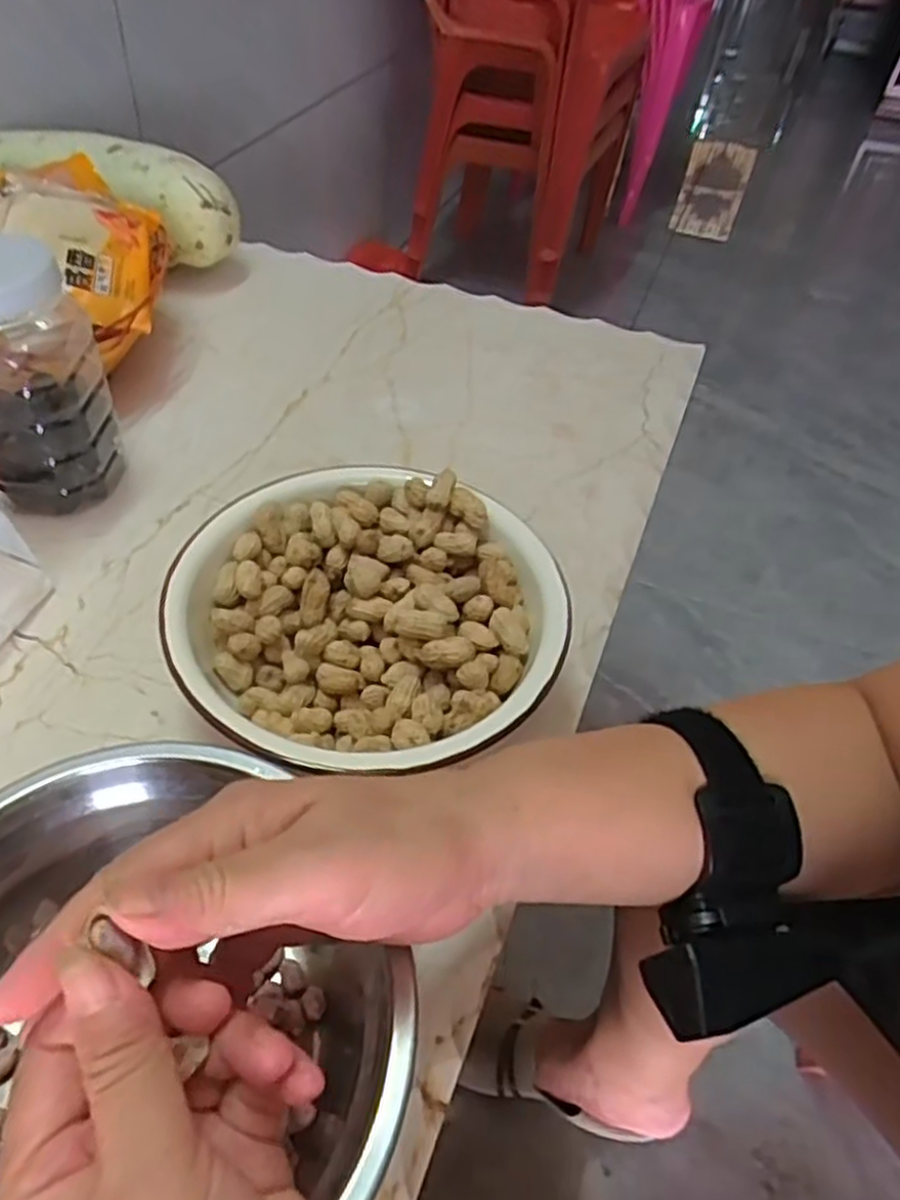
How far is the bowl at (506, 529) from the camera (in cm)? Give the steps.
Endpoints: (157, 620), (572, 620)
Real size ≈ 21.5 cm
Size in the image = 572 - 157 = 415 px
Focal length ≈ 770 px
Depth = focal length * real size / size in the image = 770 * 21.5 / 415 = 39.9 cm
